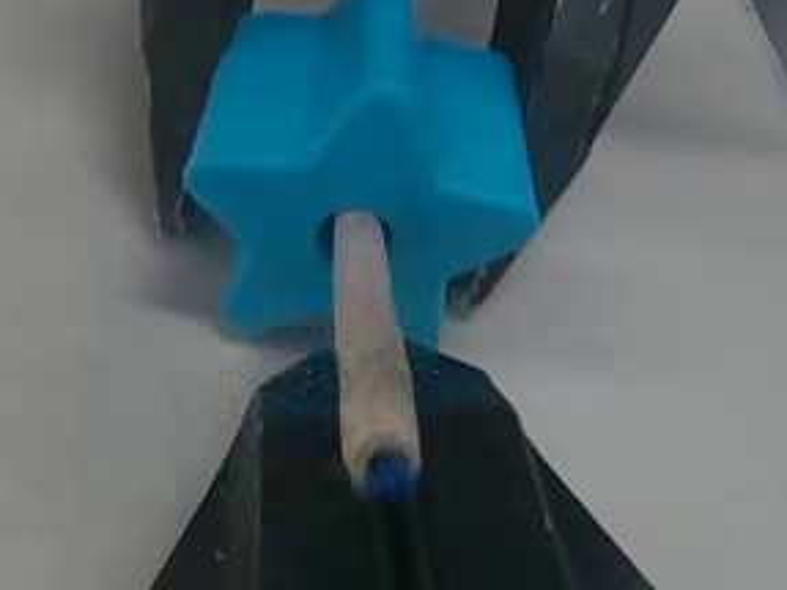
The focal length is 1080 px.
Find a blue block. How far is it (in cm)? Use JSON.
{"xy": [338, 111], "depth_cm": 9.6}
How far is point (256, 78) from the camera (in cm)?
10.7
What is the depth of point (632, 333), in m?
0.13
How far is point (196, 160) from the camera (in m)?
0.10
